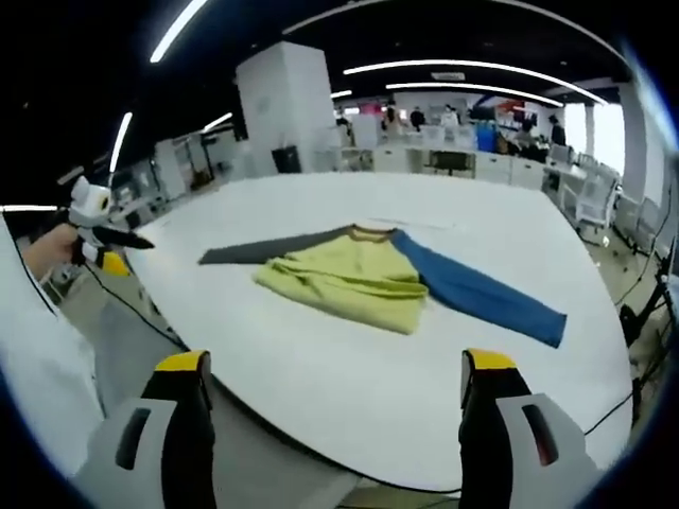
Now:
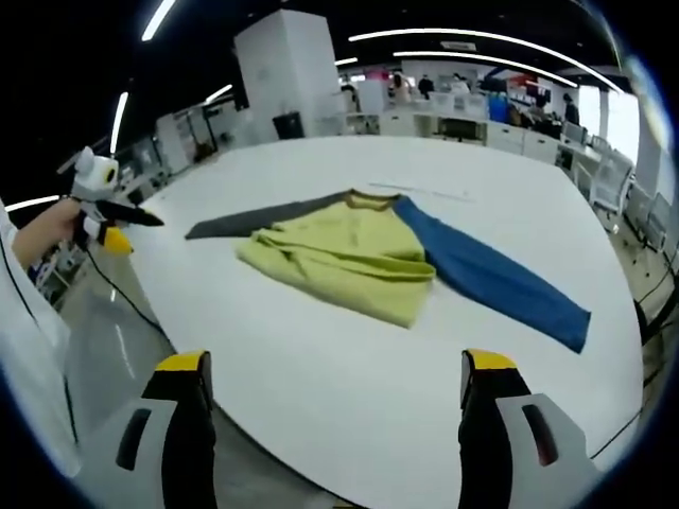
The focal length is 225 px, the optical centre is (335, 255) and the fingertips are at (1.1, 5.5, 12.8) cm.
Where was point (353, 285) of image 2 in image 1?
[359, 303]
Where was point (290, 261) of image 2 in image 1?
[305, 284]
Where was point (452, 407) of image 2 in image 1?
[452, 405]
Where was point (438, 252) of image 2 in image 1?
[430, 275]
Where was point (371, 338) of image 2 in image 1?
[377, 343]
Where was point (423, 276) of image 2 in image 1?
[417, 294]
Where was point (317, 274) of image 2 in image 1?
[329, 294]
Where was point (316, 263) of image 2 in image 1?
[328, 286]
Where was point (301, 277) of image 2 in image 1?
[316, 297]
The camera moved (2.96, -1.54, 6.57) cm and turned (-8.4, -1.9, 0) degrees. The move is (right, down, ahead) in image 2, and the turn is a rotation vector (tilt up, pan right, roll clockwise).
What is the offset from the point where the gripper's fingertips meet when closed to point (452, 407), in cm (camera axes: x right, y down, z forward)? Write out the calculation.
In image 1: (452, 405)
Lens distortion: too large to triangulate
Depth by eye ≈ 16.5 cm
Right of the camera ≈ 11.8 cm
Down from the camera ≈ 15.4 cm
Offset = (right, down, depth) − fingertips = (11.8, 15.4, 16.5) − (1.1, 5.5, 12.8) = (10.7, 9.9, 3.7) cm
If I closed now, would that point be between the fingertips? no
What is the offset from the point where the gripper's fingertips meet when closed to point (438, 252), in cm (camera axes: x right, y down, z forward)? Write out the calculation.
In image 1: (430, 275)
Lens distortion: too large to triangulate
Depth by eye ≈ 31.8 cm
Right of the camera ≈ 15.7 cm
Down from the camera ≈ -0.3 cm
Offset = (right, down, depth) − fingertips = (15.7, -0.3, 31.8) − (1.1, 5.5, 12.8) = (14.6, -5.8, 19.0) cm
If I closed now, would that point be between the fingertips? no
